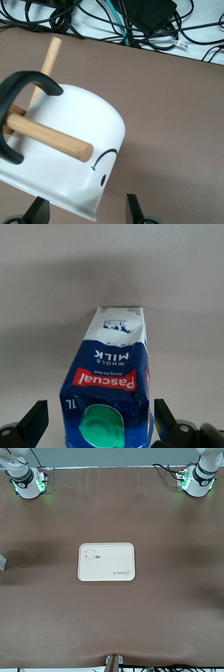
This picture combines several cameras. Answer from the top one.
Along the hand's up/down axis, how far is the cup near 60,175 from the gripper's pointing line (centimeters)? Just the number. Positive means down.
-3.6

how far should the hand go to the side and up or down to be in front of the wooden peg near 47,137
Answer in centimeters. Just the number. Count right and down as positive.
-1.7, -6.4

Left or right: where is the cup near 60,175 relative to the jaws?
left

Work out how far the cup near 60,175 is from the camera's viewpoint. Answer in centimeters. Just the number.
13.6

